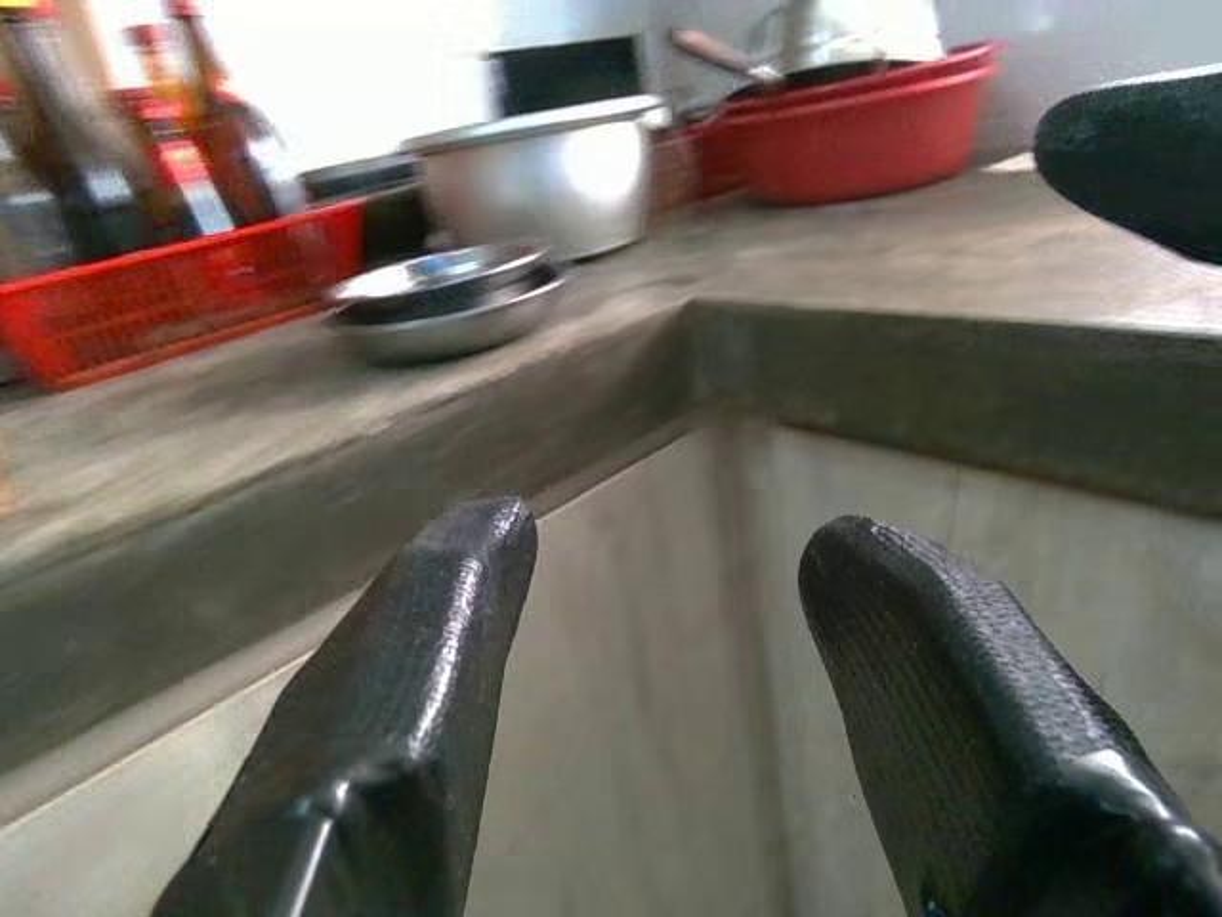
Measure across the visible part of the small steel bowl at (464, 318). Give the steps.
Physical size ≈ 12.8 cm
Edges: (349, 347), (557, 296)
Size in the image = √((557 − 349)² + (347 − 296)²) = 214 px
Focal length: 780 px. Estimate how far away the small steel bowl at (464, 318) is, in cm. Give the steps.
Distance from the camera = focal length × physical size / size in the image = 780 × 12.8 / 214 = 46.7 cm
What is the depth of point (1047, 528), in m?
0.404
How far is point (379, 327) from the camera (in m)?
0.437
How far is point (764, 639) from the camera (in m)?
0.627
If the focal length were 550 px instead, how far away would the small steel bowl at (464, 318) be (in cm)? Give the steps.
Distance from the camera = focal length × physical size / size in the image = 550 × 12.8 / 214 = 32.9 cm
